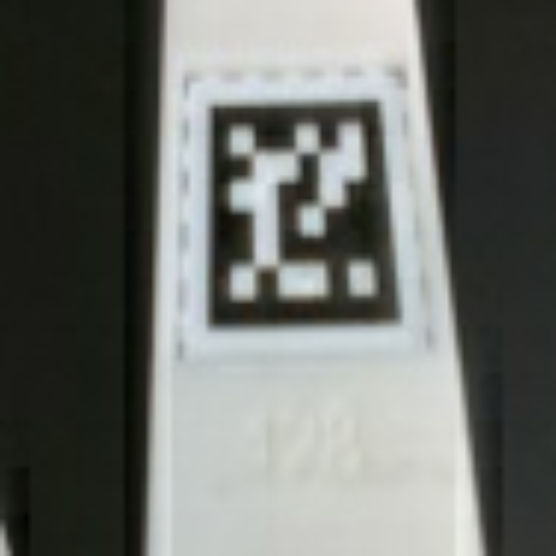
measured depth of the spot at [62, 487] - 21.2 cm
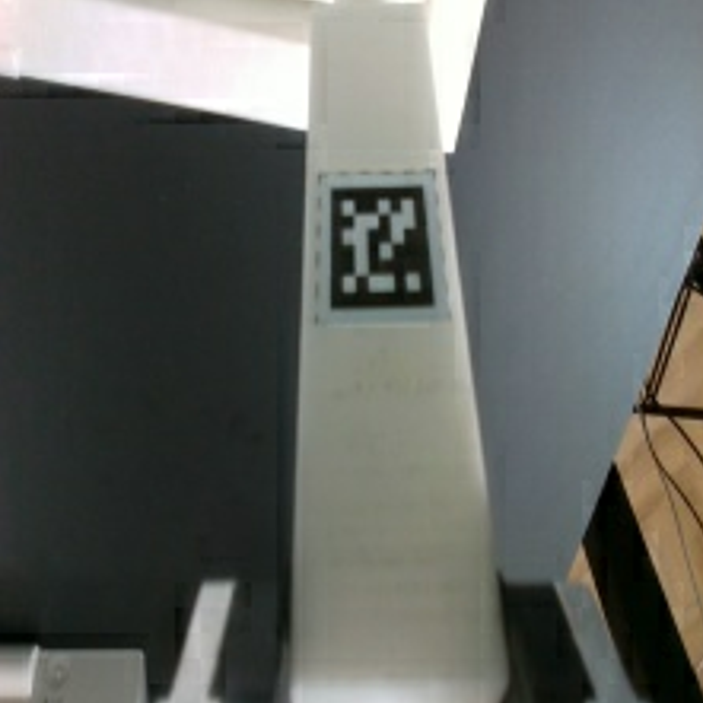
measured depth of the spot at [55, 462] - 30.1 cm
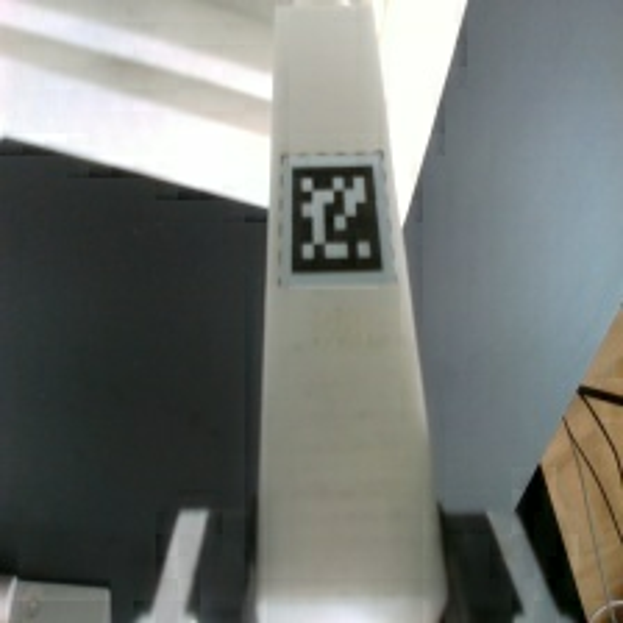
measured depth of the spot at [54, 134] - 17.4 cm
